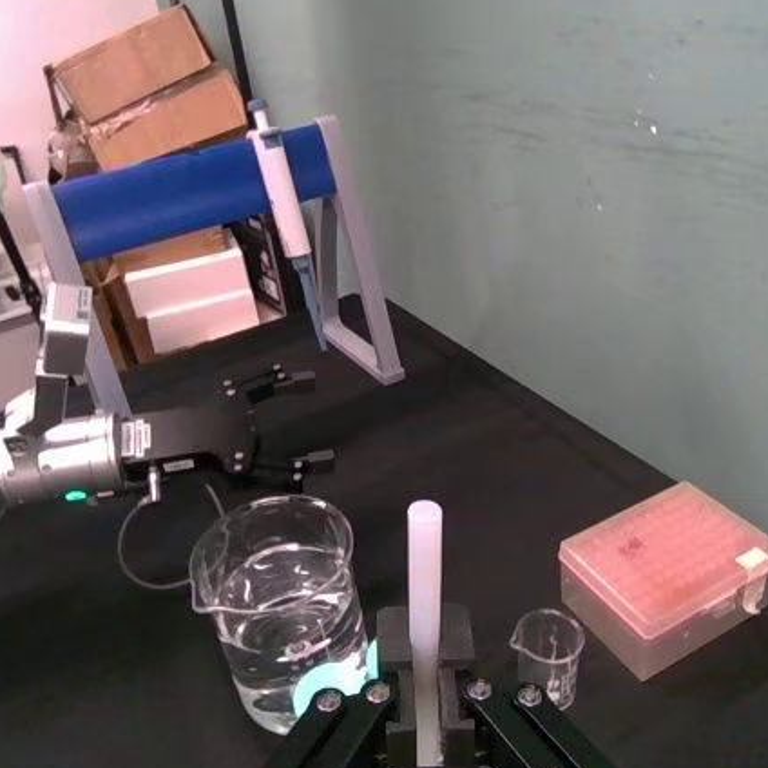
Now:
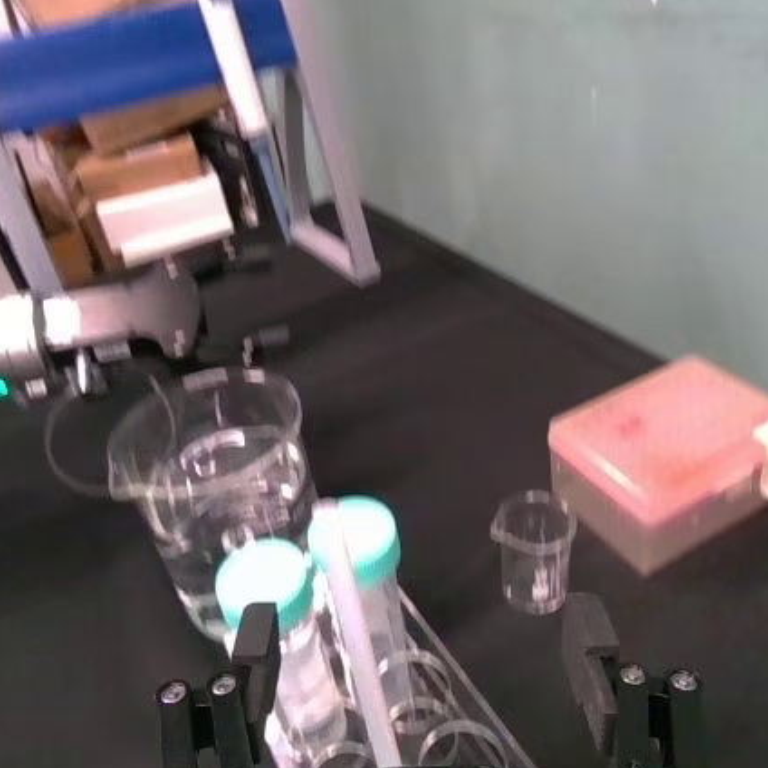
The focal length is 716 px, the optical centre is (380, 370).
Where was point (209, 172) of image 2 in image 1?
[232, 246]
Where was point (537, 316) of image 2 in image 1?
[547, 424]
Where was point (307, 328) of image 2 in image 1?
[337, 427]
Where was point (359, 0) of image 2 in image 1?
[382, 102]
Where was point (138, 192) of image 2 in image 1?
[164, 263]
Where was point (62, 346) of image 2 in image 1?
[135, 459]
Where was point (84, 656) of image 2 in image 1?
[152, 742]
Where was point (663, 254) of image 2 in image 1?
[663, 355]
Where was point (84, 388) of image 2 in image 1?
[155, 498]
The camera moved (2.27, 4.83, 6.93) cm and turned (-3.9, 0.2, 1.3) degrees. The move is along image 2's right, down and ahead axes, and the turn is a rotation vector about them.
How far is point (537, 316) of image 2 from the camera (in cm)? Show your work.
In image 1: (547, 424)
Lens distortion: small
With the camera's turn undone = (547, 424) rotated by (3.9, -0.2, -1.3) degrees = (545, 371)
Parallax in y = 371 − 316 = 55 px
Pixels from centre = 371 − 370 = 1 px
Depth = (focal length × move down − pixels from centre × move ahead) / parallax = (716 × 4.83 − 1 × 6.93) / 55 = (3458.28 − 6.93) / 55 = 3451.35 / 55 = 62.8 cm
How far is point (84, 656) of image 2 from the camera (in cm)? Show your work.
In image 1: (152, 742)
Lens distortion: small
With the camera's turn undone = (152, 742) rotated by (3.9, -0.2, -1.3) degrees = (164, 687)
Parallax in x = 164 − 84 = 80 px
Pixels from centre = 164 − 380 = -216 px
Depth = (focal length × move right − pixels from centre × move ahead) / parallax = (716 × 2.27 − (-216) × 6.93) / 80 = (1625.32 − (-1496.88)) / 80 = 3122.2 / 80 = 39.0 cm
